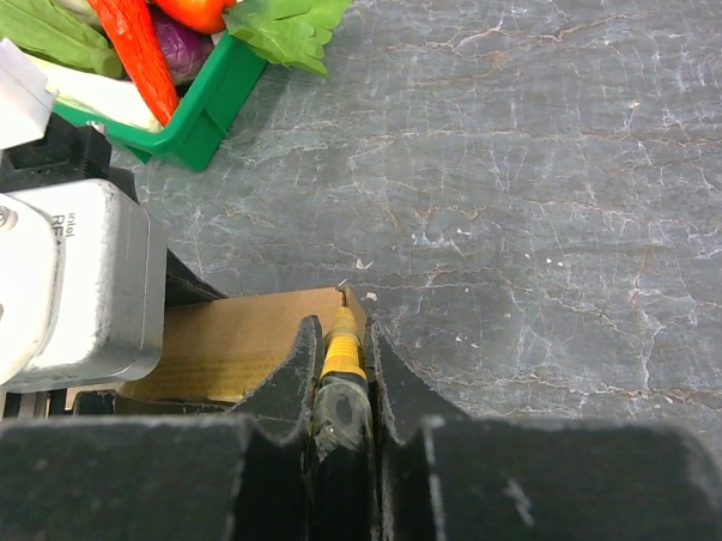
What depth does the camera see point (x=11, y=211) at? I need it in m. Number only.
0.092
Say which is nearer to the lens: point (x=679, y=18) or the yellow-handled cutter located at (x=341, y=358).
yellow-handled cutter located at (x=341, y=358)
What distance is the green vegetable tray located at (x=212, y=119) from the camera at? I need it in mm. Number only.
360
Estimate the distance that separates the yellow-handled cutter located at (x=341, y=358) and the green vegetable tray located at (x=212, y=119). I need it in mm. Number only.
308
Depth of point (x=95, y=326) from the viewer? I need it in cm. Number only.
9.0
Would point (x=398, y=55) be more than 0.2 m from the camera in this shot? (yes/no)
yes
